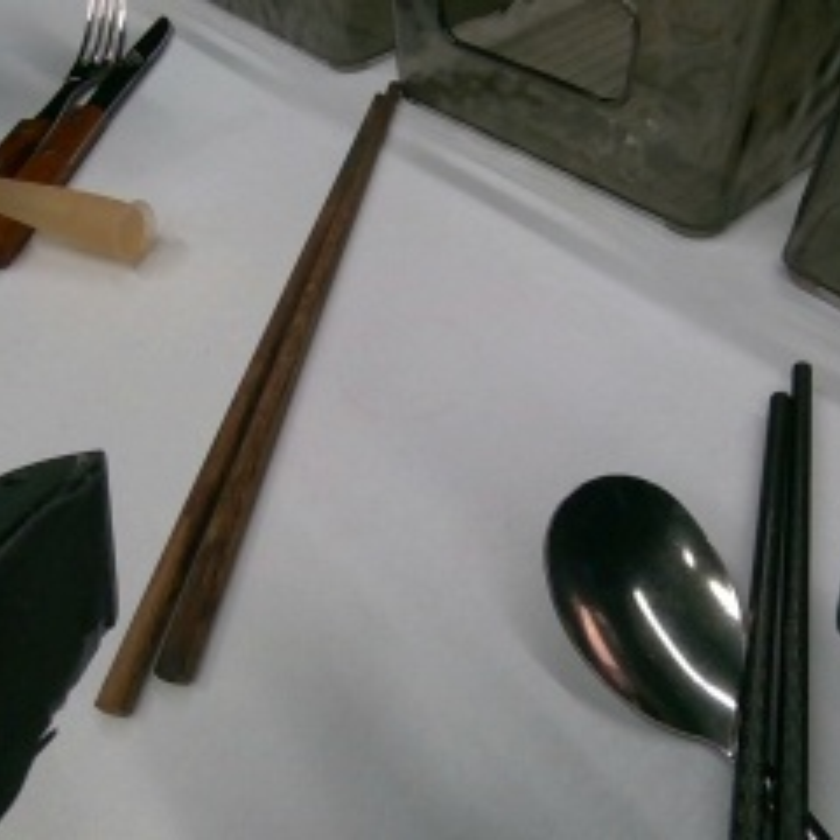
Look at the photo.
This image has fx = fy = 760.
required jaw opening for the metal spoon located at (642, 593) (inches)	1.3
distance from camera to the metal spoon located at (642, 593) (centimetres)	14.3
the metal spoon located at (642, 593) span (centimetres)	5.1
